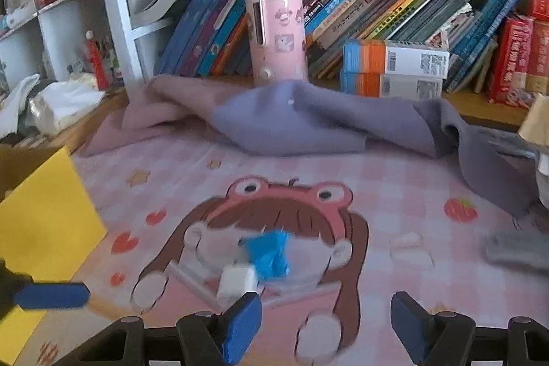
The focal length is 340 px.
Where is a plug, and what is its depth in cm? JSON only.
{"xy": [237, 281], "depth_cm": 25.6}
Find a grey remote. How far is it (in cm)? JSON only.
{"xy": [532, 254], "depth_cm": 26.8}
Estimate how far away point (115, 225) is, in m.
0.344
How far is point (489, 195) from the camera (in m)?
0.354
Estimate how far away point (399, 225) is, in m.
0.328
